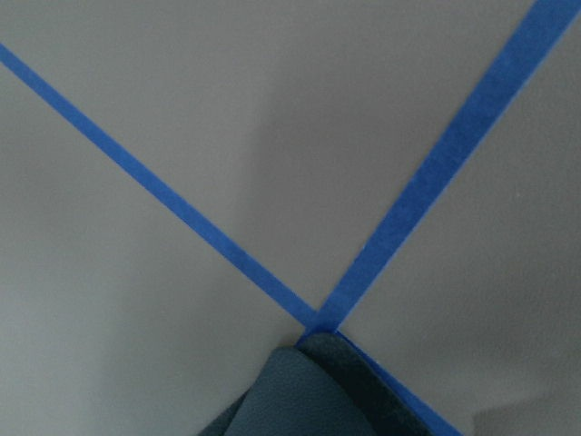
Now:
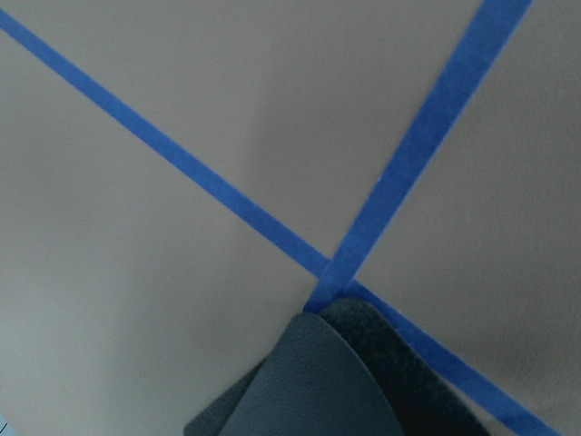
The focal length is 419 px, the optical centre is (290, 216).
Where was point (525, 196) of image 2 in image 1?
[488, 276]
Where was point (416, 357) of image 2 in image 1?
[389, 402]
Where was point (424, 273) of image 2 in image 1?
[400, 331]
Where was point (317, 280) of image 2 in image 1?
[304, 327]
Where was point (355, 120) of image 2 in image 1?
[344, 194]
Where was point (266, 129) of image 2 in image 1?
[262, 191]
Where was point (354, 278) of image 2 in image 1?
[338, 329]
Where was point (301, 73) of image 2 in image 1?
[297, 147]
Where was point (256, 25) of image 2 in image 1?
[257, 101]
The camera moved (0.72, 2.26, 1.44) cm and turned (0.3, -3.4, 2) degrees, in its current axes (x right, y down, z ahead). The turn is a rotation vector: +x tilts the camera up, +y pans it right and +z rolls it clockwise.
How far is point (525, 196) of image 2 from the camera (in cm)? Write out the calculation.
In image 1: (488, 276)
Lens distortion: small
Without the rotation = (488, 276) rotated by (-0.3, 3.4, -2) degrees = (522, 273)
Shift in y = 273 - 196 = 77 px
Pixels from centre = 273 - 216 = 57 px
Depth = (focal length * move down - pixels from centre * move ahead) / shift = (419 * 2.26 - 57 * 1.44) / 77 = (946.94 - 82.08) / 77 = 864.86 / 77 = 11.2 cm
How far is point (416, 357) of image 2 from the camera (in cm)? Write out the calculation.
In image 1: (389, 402)
Lens distortion: small
Without the rotation = (389, 402) rotated by (-0.3, 3.4, -2) degrees = (423, 404)
Shift in y = 404 - 357 = 47 px
Pixels from centre = 404 - 216 = 188 px
Depth = (focal length * move down - pixels from centre * move ahead) / shift = (419 * 2.26 - 188 * 1.44) / 47 = (946.94 - 270.72) / 47 = 676.22 / 47 = 14.4 cm
